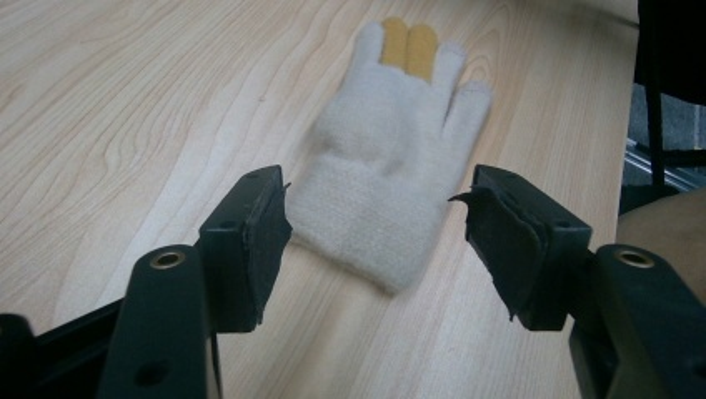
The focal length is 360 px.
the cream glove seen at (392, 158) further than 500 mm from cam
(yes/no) no
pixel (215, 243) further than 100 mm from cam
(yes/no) no
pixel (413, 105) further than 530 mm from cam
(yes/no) no
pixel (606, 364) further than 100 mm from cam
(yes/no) no
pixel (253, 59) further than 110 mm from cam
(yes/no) yes
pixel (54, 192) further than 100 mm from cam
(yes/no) yes
